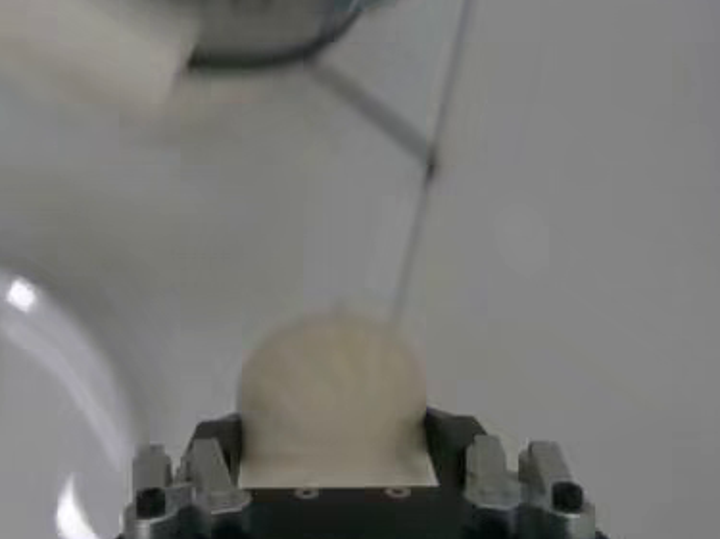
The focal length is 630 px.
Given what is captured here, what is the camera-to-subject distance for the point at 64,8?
24.7 cm

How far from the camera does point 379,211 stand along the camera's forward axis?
577 millimetres

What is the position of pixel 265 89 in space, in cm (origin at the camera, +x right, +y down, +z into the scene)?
(-7.9, -14.9, 52.2)

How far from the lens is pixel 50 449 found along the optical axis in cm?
40.0

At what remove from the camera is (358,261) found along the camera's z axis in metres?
0.560

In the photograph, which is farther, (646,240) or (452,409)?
(646,240)

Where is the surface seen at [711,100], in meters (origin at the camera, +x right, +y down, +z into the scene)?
(0.463, -0.223, 0.879)

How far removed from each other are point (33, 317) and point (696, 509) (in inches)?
31.15

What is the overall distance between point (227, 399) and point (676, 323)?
0.590 meters

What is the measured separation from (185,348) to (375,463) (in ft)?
0.918

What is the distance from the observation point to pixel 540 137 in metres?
0.709

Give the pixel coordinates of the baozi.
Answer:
(333, 403)

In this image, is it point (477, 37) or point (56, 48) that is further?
point (477, 37)

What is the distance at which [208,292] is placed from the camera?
479 mm

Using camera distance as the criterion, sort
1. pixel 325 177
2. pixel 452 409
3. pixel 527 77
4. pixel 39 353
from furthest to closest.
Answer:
pixel 527 77, pixel 452 409, pixel 325 177, pixel 39 353

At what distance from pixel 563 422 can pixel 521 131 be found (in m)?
0.316

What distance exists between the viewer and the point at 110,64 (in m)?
0.261

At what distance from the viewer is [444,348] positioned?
610 millimetres
